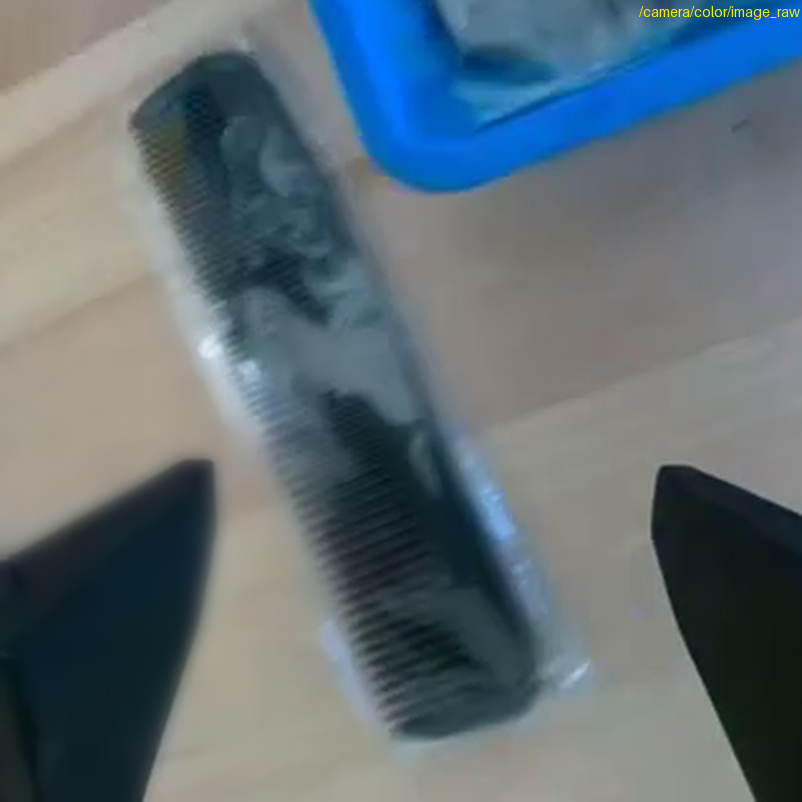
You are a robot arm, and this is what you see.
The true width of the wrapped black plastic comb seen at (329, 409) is 0.04 meters.
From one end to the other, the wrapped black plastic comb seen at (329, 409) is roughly 0.13 meters.
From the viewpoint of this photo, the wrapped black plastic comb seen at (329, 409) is 0.14 meters away.
